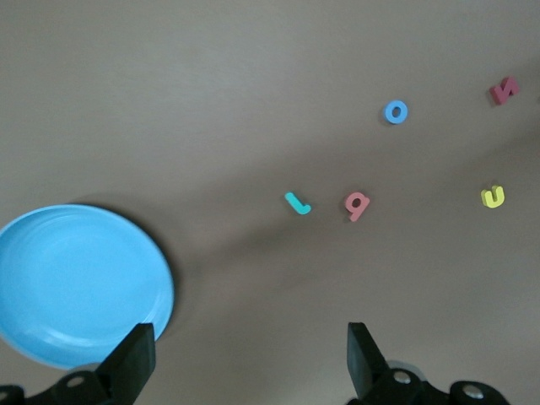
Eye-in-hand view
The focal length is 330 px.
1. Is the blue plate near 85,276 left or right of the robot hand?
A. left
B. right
A. left
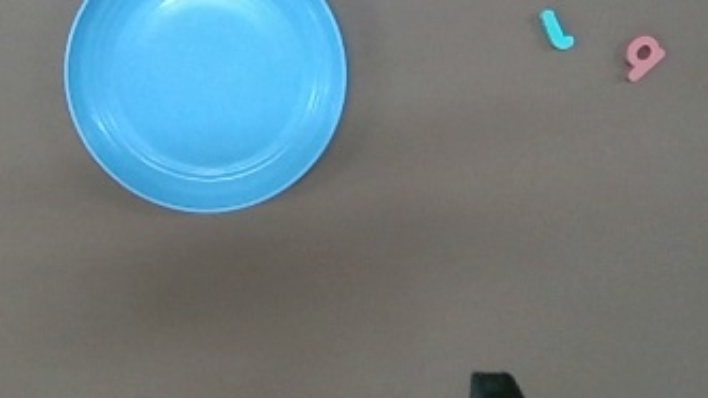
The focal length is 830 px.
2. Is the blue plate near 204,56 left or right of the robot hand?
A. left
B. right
A. left
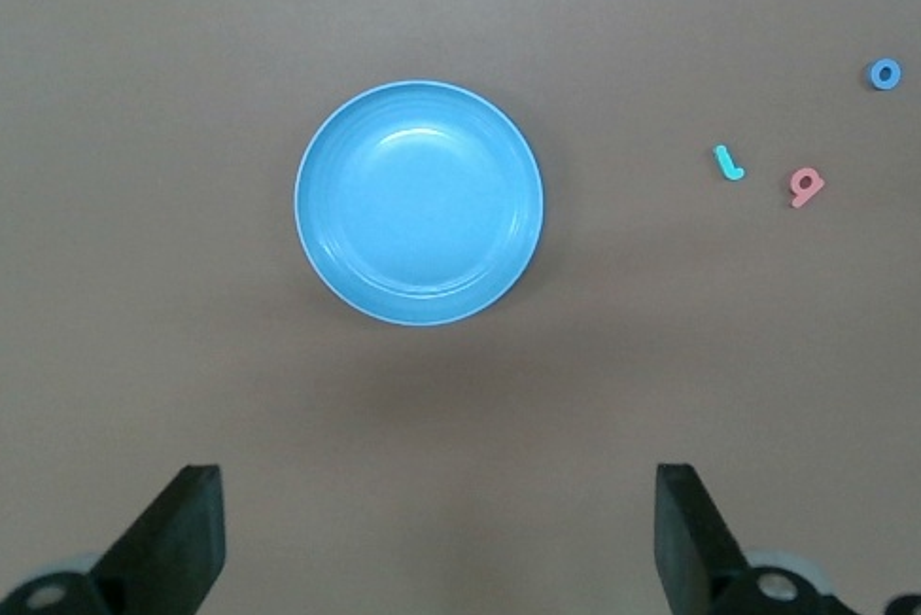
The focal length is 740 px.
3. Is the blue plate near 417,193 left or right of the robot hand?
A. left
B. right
A. left
